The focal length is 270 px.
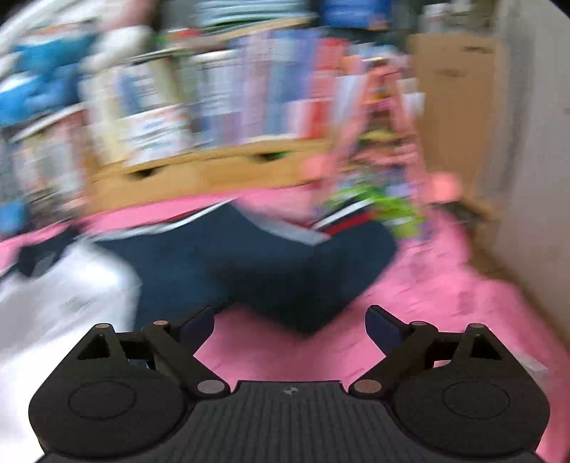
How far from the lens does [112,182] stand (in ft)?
1.403

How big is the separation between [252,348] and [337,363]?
77 mm

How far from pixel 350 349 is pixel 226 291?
5.38 inches

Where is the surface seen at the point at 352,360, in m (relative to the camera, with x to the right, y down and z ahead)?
(0.053, 0.099, 0.214)

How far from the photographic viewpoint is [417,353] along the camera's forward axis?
6.9 cm

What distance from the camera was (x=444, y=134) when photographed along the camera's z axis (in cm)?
35.8

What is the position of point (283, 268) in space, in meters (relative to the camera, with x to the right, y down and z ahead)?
(-0.008, 0.024, 0.298)

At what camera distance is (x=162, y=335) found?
79 millimetres

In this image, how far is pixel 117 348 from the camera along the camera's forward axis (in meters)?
0.066

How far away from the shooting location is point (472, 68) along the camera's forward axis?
26.5cm

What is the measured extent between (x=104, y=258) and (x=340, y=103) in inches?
17.90

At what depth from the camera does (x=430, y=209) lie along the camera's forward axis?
1.064 ft

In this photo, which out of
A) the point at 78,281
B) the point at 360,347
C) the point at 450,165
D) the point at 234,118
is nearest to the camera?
the point at 360,347

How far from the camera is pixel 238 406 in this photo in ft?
0.163

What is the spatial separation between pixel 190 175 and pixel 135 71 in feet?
0.858

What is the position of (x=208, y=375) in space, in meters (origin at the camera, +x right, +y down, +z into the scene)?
(-0.021, 0.033, 0.061)

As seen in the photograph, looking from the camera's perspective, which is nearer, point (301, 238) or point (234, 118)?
point (301, 238)

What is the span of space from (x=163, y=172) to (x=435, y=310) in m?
0.480

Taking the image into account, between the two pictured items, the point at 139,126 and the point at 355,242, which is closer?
the point at 355,242

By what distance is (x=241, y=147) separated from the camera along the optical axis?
0.464 meters

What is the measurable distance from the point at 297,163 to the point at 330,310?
12.21 inches

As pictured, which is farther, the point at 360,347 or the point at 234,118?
the point at 234,118

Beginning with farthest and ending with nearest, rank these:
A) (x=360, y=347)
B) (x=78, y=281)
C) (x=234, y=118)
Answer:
1. (x=234, y=118)
2. (x=78, y=281)
3. (x=360, y=347)
